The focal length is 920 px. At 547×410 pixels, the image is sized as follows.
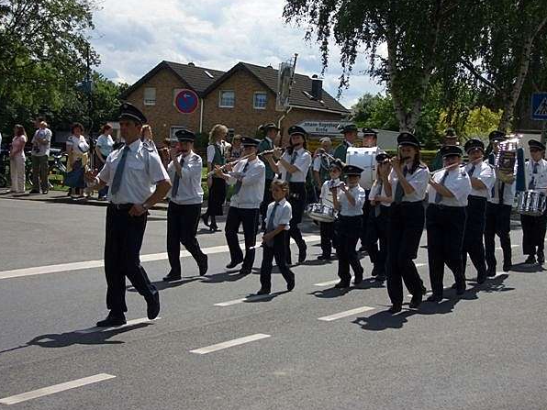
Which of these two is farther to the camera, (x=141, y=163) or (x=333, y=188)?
(x=333, y=188)

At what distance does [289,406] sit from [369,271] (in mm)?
6980

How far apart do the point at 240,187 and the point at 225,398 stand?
20.7 ft

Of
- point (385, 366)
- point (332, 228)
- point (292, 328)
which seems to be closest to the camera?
point (385, 366)

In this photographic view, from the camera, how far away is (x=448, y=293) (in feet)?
37.7

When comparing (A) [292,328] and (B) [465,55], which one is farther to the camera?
(B) [465,55]

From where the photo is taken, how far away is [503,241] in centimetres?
1364

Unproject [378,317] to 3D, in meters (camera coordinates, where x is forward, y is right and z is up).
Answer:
(9.64, 1.10, -1.18)

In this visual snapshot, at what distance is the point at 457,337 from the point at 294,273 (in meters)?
4.06

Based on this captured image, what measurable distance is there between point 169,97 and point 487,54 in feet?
139

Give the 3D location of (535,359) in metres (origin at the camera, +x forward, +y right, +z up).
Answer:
(7.94, 2.25, -1.33)

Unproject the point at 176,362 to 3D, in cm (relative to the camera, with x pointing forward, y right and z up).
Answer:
(742, -78, -127)

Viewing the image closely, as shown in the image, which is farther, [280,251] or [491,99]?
[491,99]

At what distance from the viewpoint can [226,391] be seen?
6608 millimetres

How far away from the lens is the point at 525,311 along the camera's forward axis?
33.6 feet

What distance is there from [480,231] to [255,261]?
3.43 meters

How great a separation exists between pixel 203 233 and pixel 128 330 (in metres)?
8.58

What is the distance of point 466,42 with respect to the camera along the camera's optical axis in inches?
1026

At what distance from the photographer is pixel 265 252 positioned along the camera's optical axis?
10901 mm

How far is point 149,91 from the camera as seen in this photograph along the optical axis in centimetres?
7103

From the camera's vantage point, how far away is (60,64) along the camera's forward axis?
120 feet

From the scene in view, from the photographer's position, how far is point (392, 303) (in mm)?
10090

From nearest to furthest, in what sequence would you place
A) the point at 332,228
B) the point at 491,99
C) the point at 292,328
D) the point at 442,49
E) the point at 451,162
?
the point at 292,328
the point at 451,162
the point at 332,228
the point at 442,49
the point at 491,99
